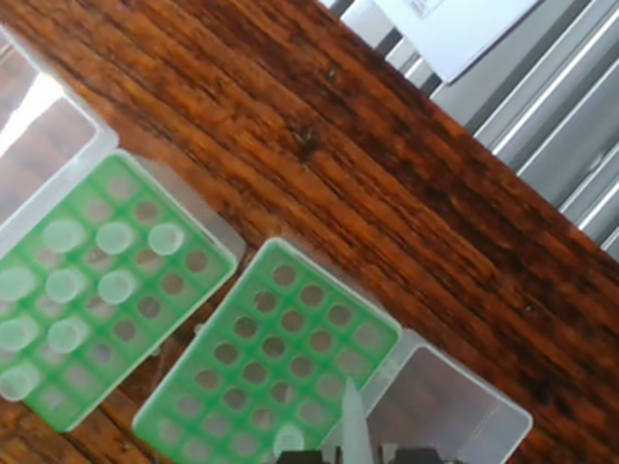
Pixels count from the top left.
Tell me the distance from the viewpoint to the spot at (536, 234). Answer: I'd estimate 55.4cm.
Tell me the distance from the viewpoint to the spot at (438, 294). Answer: I'd estimate 55.7cm.
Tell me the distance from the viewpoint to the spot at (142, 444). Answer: I'd estimate 56.5cm.
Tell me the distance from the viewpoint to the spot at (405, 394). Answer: I'd estimate 50.3cm.
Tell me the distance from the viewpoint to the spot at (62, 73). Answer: I'd estimate 55.1cm.
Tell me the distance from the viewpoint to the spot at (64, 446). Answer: I'd estimate 56.5cm.
